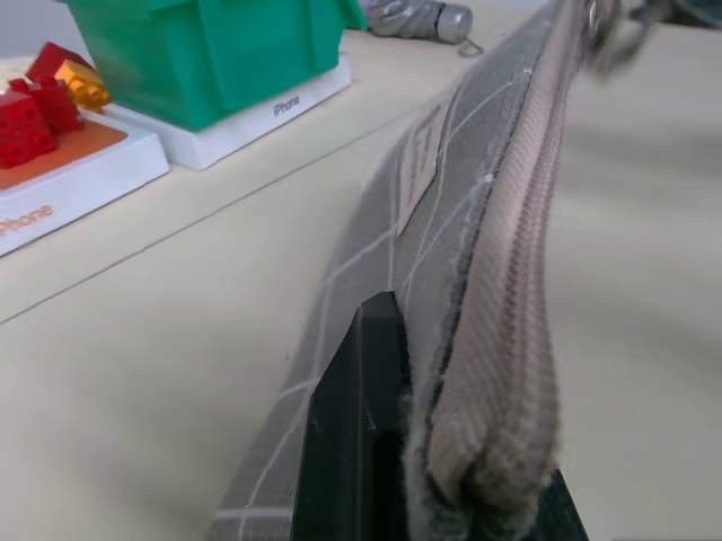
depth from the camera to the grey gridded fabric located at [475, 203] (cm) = 7
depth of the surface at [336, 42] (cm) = 35
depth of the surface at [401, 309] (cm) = 8
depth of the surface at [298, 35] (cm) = 32
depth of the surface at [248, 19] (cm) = 28
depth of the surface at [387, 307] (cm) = 8
